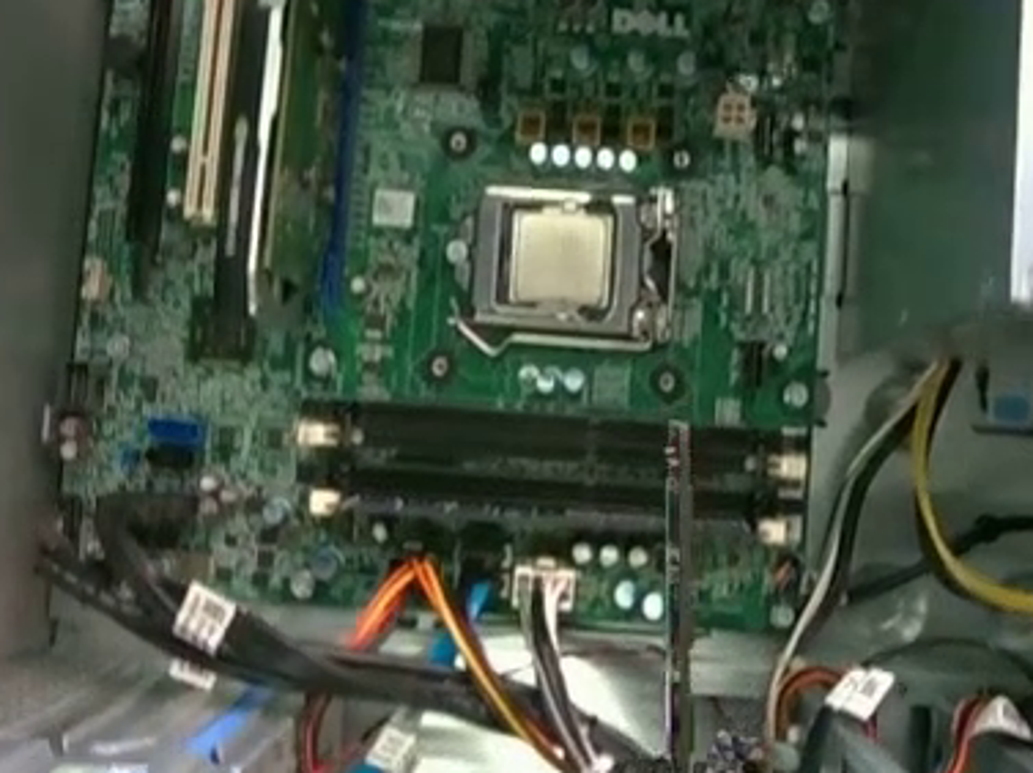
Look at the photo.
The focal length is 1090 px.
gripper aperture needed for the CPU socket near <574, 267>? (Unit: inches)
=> about 2.6in
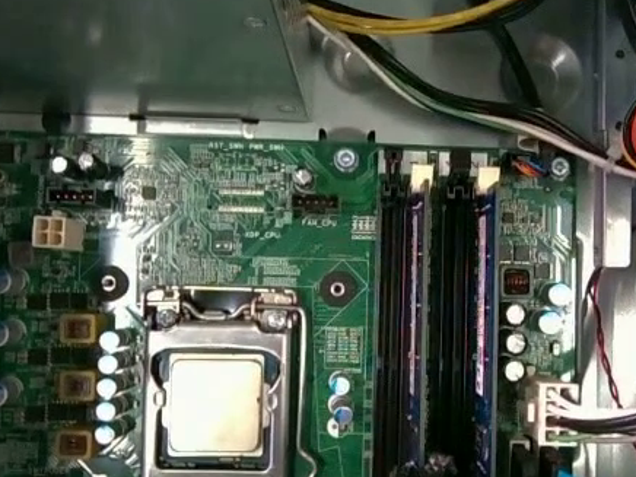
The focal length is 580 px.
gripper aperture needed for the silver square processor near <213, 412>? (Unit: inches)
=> about 1.2in
